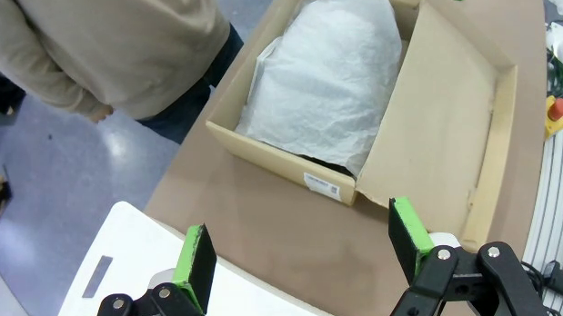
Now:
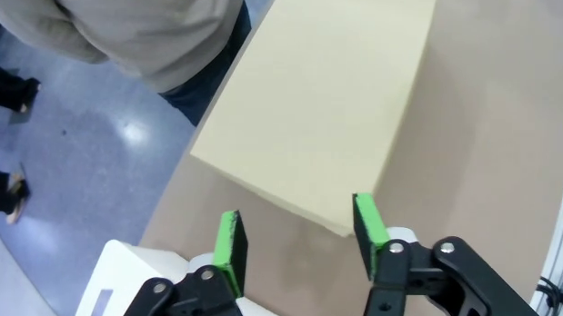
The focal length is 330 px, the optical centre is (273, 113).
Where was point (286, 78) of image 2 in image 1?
[290, 62]
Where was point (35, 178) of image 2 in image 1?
[17, 181]
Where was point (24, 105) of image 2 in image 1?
[10, 108]
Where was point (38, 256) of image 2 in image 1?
[17, 259]
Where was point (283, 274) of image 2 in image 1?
[280, 248]
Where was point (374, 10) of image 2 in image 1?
[367, 10]
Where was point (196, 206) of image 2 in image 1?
[197, 185]
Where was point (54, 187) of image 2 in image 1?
[36, 190]
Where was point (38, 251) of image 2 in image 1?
[17, 253]
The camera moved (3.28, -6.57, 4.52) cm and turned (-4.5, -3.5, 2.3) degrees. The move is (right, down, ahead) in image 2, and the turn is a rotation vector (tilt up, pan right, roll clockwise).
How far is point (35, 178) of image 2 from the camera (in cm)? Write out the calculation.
Match in image 1: (17, 181)
Lens distortion: too large to triangulate
Depth ≈ 192.7 cm
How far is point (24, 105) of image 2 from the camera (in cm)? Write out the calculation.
Match in image 1: (10, 108)
Lens distortion: too large to triangulate
Depth ≈ 220.5 cm
